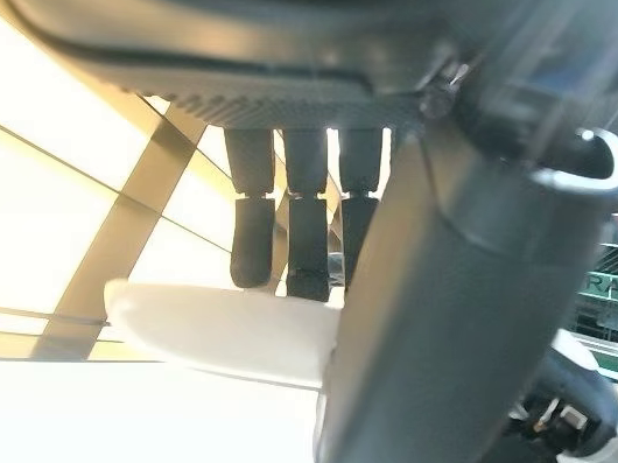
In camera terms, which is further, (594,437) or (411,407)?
(594,437)

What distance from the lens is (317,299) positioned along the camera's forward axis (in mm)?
140

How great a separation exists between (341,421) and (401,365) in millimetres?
23

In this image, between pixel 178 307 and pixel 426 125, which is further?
pixel 178 307

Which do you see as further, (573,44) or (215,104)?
(215,104)

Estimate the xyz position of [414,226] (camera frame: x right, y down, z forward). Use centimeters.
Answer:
(1.6, -0.1, 5.3)

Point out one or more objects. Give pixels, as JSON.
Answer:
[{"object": "plate", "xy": [216, 330]}]

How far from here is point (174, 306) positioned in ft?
0.391

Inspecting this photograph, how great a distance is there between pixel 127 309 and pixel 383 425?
89 mm

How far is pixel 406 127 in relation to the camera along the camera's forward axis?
0.210 feet

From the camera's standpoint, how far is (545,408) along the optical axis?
0.623 feet

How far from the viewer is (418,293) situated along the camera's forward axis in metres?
0.054

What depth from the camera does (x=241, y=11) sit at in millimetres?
45

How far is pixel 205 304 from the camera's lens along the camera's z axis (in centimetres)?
11.6

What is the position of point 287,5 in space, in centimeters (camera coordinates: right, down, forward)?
(-0.3, -2.7, 4.3)

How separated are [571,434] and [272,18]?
25.8cm

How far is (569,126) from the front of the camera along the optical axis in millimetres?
46
